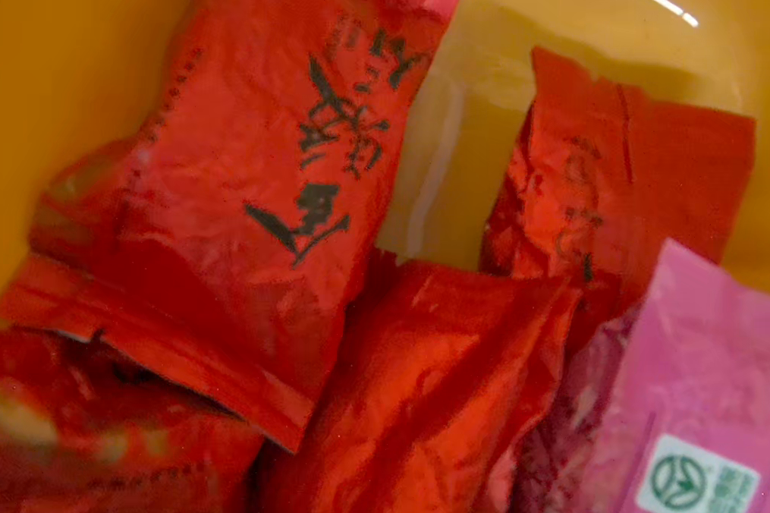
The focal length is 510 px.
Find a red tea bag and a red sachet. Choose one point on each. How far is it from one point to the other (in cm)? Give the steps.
Red tea bag: pixel (628, 171), depth: about 9.7 cm
Red sachet: pixel (203, 235), depth: about 8.2 cm
Gap in the image plane: about 7.8 cm
Depth gap = 9.7 - 8.2 = 1.5 cm
Straight-line distance = sqrt(gap in the image plane^2 + depth gap^2) = sqrt(7.8^2 + 1.5^2) = 7.9 cm
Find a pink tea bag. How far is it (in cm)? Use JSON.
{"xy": [734, 460], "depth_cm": 8.1}
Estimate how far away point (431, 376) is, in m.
0.083
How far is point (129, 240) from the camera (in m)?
0.080
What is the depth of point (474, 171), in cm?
12.3
